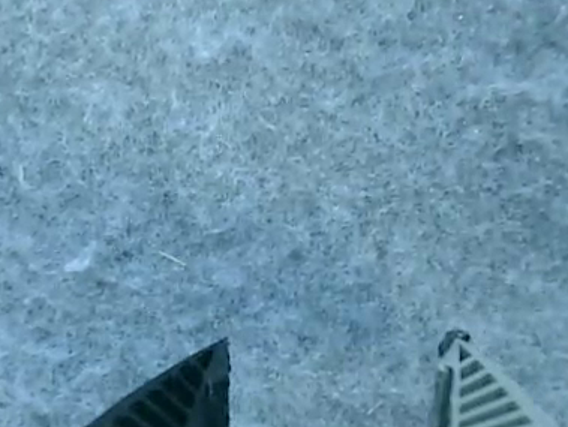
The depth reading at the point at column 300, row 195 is 14.4 cm.
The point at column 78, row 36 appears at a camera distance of 15.0 cm.
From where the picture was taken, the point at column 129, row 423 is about 10.2 cm away.
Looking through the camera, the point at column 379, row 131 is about 14.3 cm away.
